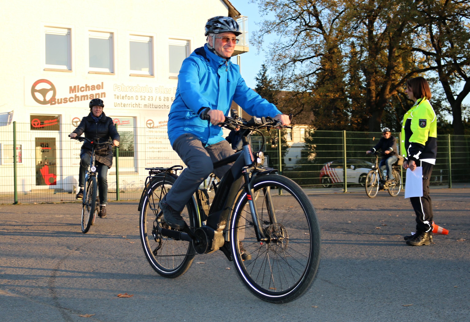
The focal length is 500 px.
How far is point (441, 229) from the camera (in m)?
6.484
